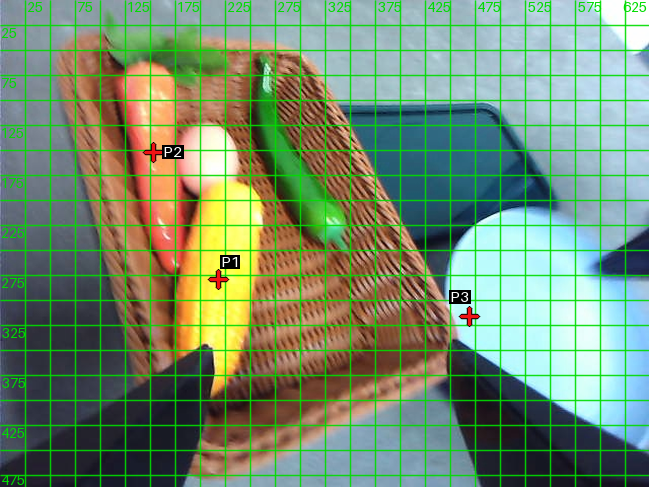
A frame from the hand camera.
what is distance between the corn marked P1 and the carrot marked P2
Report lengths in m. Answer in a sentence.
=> The carrot marked P2 lies at a distance from the corn marked P1 of about 0.103 m.
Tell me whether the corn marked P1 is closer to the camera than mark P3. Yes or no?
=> Yes.
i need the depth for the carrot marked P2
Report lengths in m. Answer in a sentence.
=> The scene depth at the carrot marked P2 is 0.310 m.
